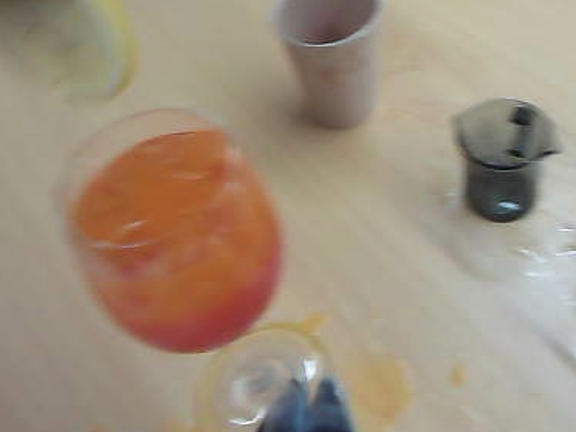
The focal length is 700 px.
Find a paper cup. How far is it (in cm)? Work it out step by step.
Pixel: (329, 53)
Endpoints: (285, 50), (373, 57)
Apparent size = √((373 - 285)² + (57 - 50)²) = 88 px
True size ≈ 6.1 cm
Depth = focal length × true size / apparent size = 700 × 6.1 / 88 = 48.5 cm
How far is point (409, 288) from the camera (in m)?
0.436
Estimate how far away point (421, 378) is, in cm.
39.7
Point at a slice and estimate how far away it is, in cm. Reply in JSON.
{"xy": [67, 31], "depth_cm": 24.2}
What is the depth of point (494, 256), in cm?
44.6
